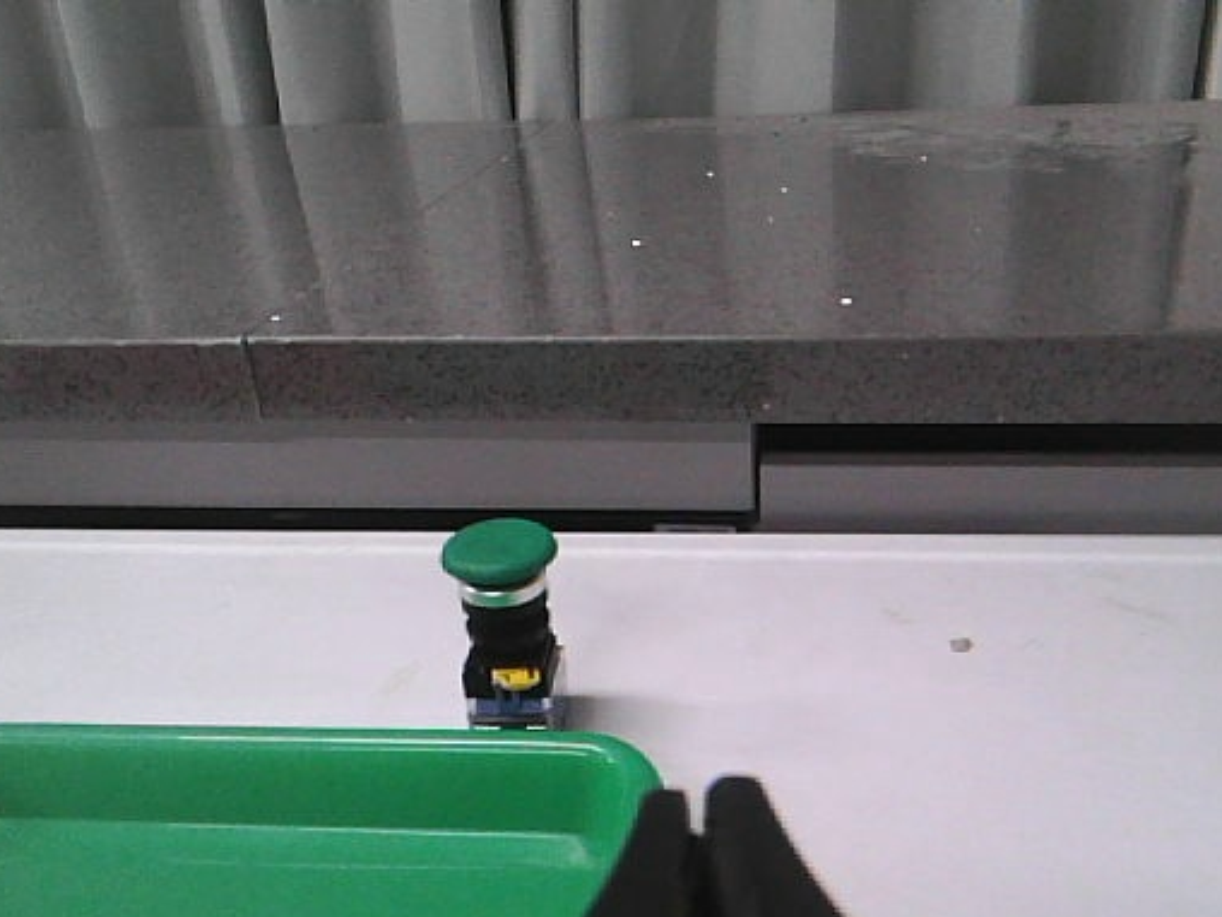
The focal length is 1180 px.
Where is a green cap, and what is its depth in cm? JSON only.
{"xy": [501, 552], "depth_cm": 39.0}
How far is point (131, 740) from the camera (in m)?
0.390
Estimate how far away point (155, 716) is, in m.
0.449
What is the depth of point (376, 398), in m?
0.531
